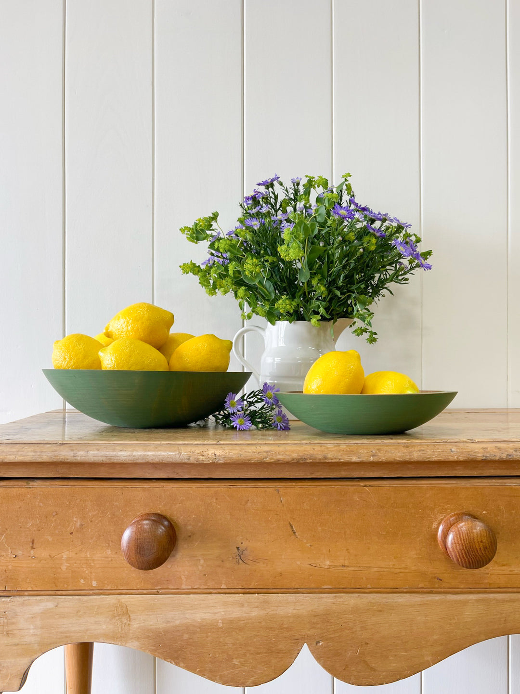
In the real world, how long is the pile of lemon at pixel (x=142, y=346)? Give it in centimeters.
Based on the photo, the length of the pile of lemon at pixel (x=142, y=346) is estimated at 21.0 centimeters.
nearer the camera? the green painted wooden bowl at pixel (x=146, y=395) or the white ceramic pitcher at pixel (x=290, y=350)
Weighing the green painted wooden bowl at pixel (x=146, y=395) against the white ceramic pitcher at pixel (x=290, y=350) for camera distance, the nearer is the green painted wooden bowl.
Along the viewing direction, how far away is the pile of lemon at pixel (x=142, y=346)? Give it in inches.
From the viewpoint of this photo, the pile of lemon at pixel (x=142, y=346) is 32.8 inches away.
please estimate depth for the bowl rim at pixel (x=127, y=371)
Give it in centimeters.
From the viewpoint of this photo, the bowl rim at pixel (x=127, y=371) is 78.9 centimeters away.
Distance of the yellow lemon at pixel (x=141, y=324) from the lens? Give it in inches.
The camera is separated from the yellow lemon at pixel (x=141, y=324) by 34.0 inches.
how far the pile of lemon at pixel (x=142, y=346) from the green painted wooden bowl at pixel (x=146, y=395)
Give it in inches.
The segment joining the pile of lemon at pixel (x=142, y=346) and the green painted wooden bowl at pixel (x=146, y=395) has a length of 2.4 inches.
